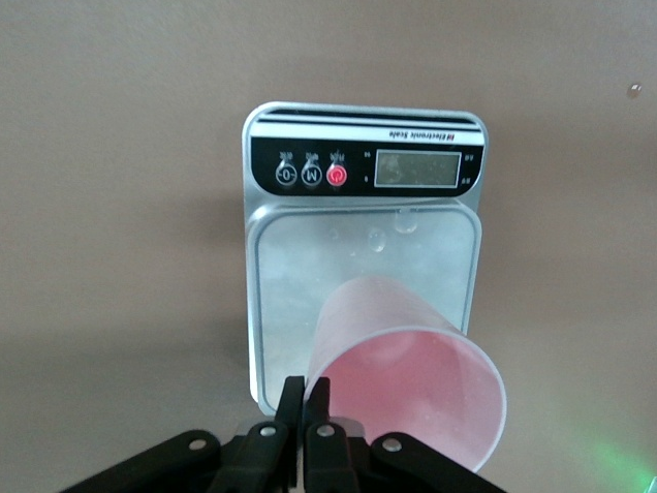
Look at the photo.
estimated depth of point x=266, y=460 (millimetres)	102
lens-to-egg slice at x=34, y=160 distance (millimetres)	Not in view
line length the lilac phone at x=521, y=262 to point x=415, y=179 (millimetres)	No lilac phone in view
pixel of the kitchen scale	x=365, y=164
